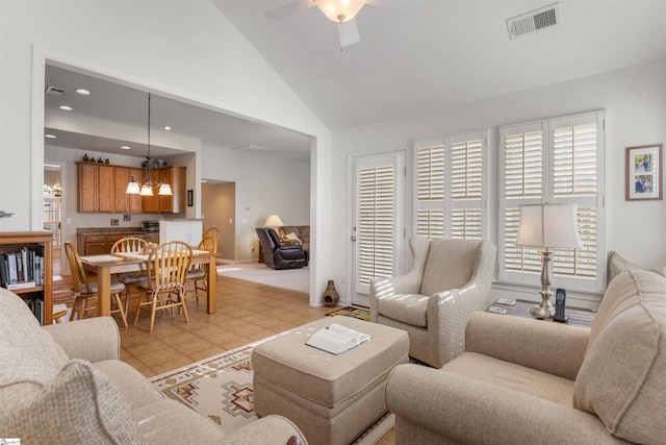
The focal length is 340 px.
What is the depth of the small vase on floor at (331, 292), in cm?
469.1
